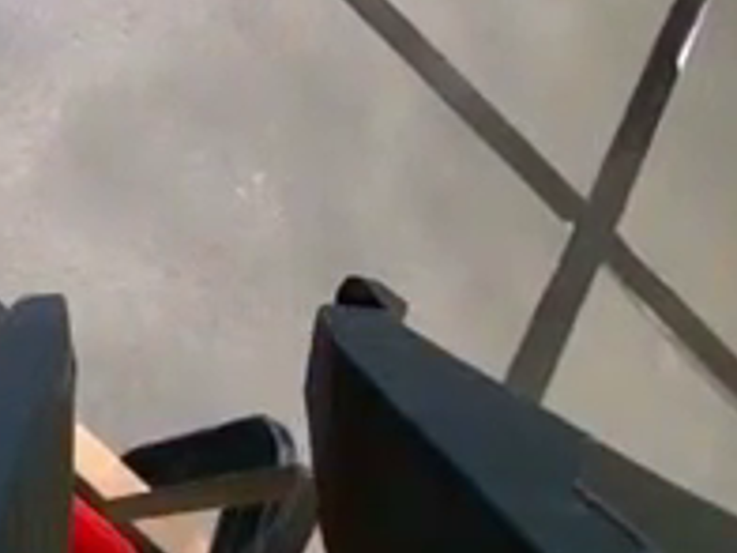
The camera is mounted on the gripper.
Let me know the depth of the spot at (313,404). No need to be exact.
10 centimetres

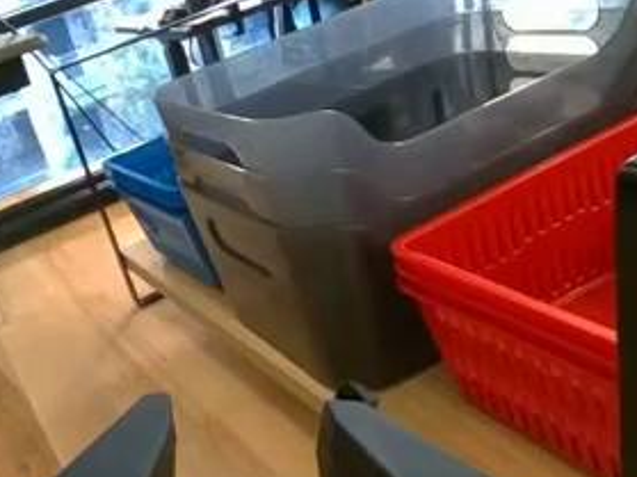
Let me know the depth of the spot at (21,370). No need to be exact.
47 centimetres

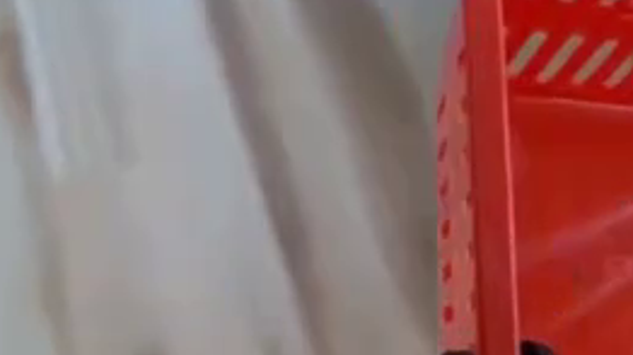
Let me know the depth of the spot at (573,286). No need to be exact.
18 centimetres

